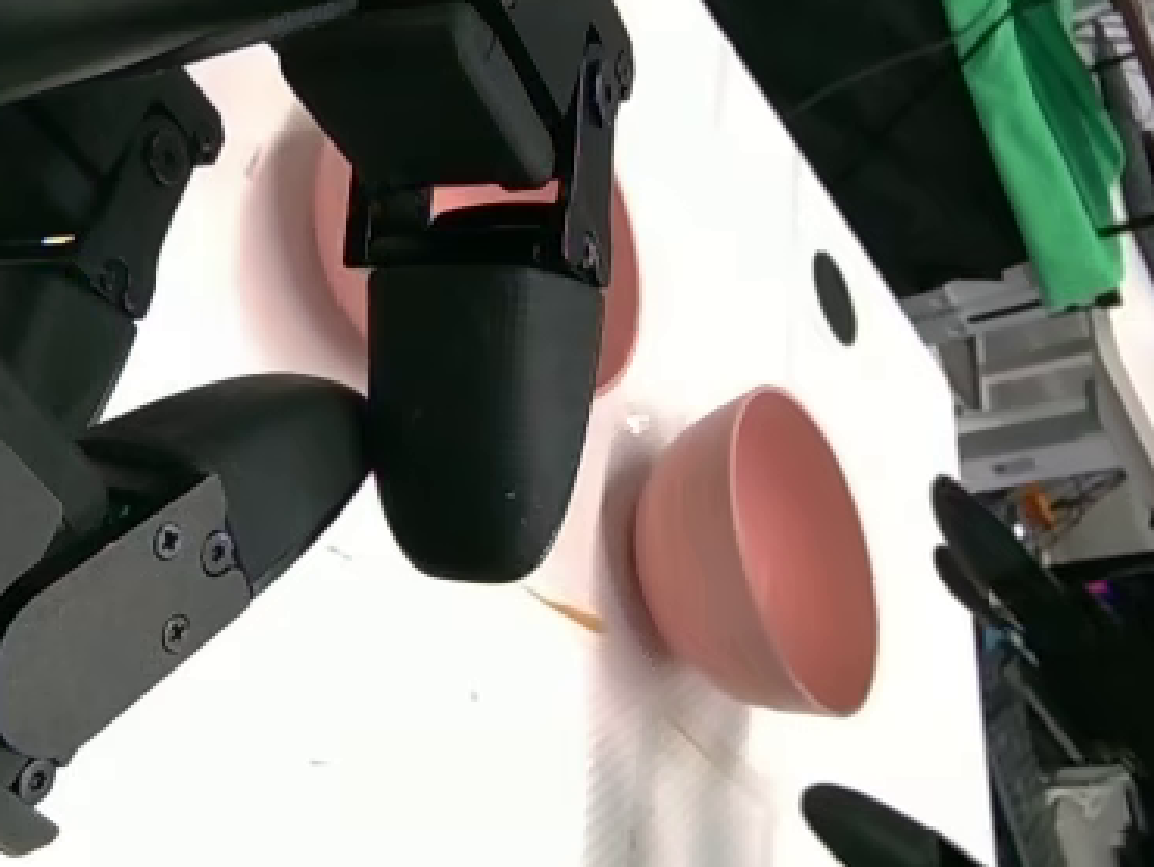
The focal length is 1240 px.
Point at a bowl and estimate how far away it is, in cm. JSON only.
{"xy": [762, 491], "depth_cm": 49.6}
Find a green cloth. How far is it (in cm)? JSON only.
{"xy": [1052, 141], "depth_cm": 98.2}
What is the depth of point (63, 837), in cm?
24.3
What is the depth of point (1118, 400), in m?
1.21
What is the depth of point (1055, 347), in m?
1.41
